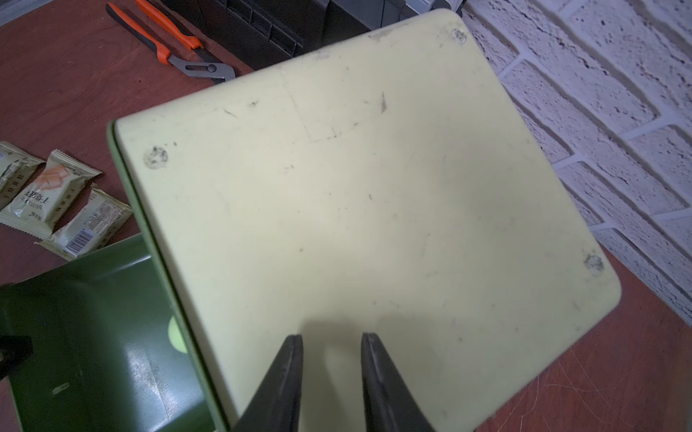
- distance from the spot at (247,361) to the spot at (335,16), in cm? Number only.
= 26.3
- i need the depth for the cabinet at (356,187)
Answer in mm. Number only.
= 119
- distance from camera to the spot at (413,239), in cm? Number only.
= 11.8
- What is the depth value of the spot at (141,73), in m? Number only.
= 0.337
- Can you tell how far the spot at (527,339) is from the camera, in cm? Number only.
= 11.6
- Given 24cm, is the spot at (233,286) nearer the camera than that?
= yes
